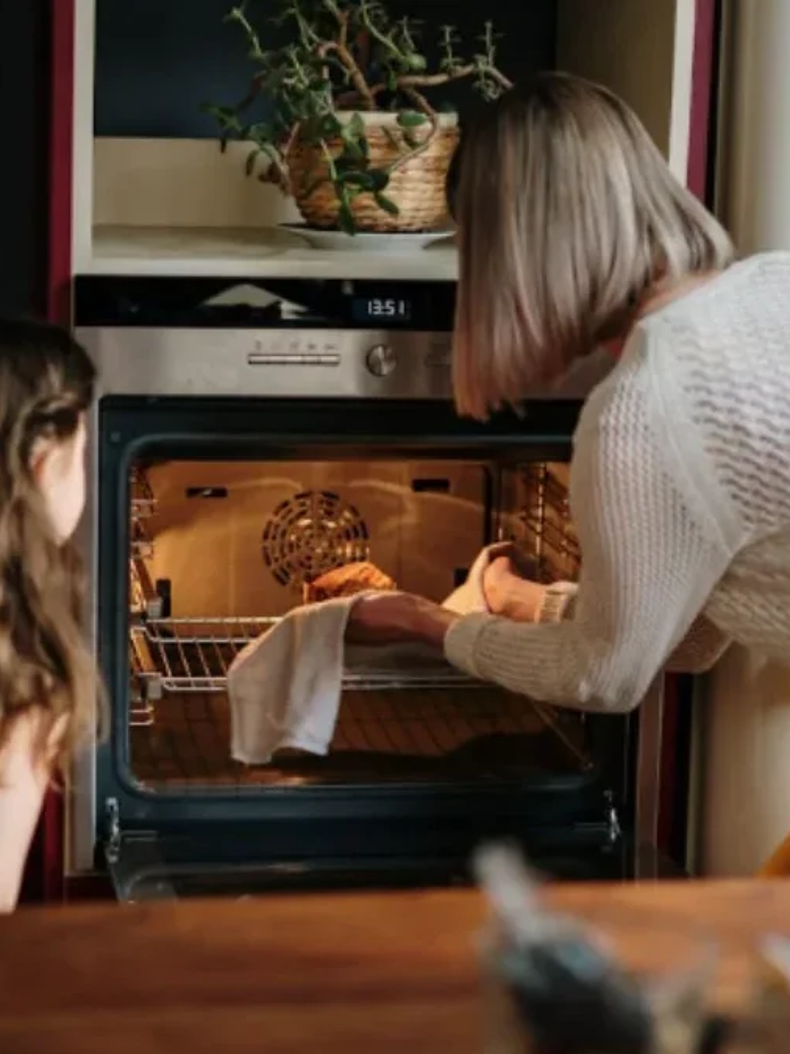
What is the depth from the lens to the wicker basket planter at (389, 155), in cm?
256.8
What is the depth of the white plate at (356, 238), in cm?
255.5
